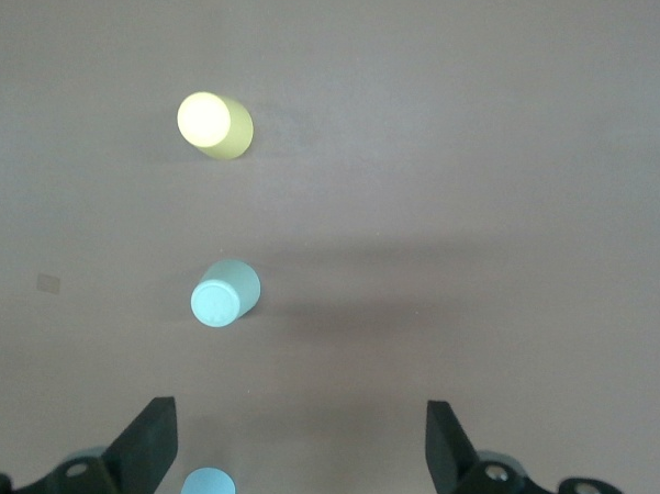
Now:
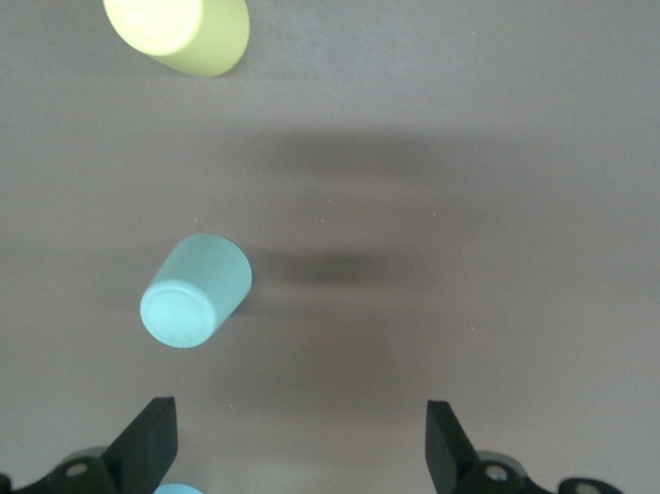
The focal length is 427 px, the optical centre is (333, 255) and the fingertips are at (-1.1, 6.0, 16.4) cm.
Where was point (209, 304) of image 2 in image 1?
[236, 296]
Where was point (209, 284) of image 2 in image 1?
[236, 284]
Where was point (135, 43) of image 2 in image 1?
[193, 141]
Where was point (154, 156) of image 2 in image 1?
[194, 210]
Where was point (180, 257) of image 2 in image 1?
[215, 271]
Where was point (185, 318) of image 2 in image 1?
[220, 304]
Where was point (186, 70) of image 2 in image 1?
[216, 156]
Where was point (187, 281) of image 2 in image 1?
[222, 280]
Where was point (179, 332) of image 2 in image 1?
[216, 313]
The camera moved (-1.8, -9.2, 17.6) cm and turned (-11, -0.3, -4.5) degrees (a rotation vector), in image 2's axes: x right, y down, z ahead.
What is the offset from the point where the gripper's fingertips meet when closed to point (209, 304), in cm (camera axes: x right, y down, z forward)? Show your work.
In image 1: (236, 296)
Lens distortion: small
Corrected for the turn = (236, 296) rotated by (11, 0.3, 4.5) degrees = (238, 206)
Disparity in y = 206 - 304 = -98 px
Pixels from centre = 206 - 255 = -49 px
Depth = (focal length * move down - pixels from centre * move ahead) / disparity = (427 * (-9.2) - (-49) * 17.6) / (-98) = (-3928.4 - (-862.4)) / (-98) = -3066 / (-98) = 31.3 cm
Right of the camera = (x - centre x) * depth / focal length = (209 - 333) * 31.3 / 427 = -9.1 cm
Down from the camera = (y - centre y) * depth / focal length = (304 - 255) * 31.3 / 427 = 3.6 cm
Offset = (right, down, depth) - fingertips = (-9.1, 3.6, 31.3) - (-1.1, 6.0, 16.4) = (-8.0, -2.4, 14.9) cm
Would the fingertips close on that exact spot? no
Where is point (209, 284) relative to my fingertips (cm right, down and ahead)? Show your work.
In image 1: (236, 284)
Lens distortion: small
Corrected for the turn = (236, 284) rotated by (11, 0.3, 4.5) degrees = (239, 194)
Disparity in y = 194 - 284 = -90 px
Pixels from centre = 194 - 255 = -61 px
Depth = (focal length * move down - pixels from centre * move ahead) / disparity = (427 * (-9.2) - (-61) * 17.6) / (-90) = (-3928.4 - (-1073.6)) / (-90) = -2854.8 / (-90) = 31.7 cm
Right of the camera = (x - centre x) * depth / focal length = (209 - 333) * 31.7 / 427 = -9.2 cm
Down from the camera = (y - centre y) * depth / focal length = (284 - 255) * 31.7 / 427 = 2.2 cm
Offset = (right, down, depth) - fingertips = (-9.2, 2.2, 31.7) - (-1.1, 6.0, 16.4) = (-8.1, -3.8, 15.3) cm
Would the fingertips close on that exact spot? no
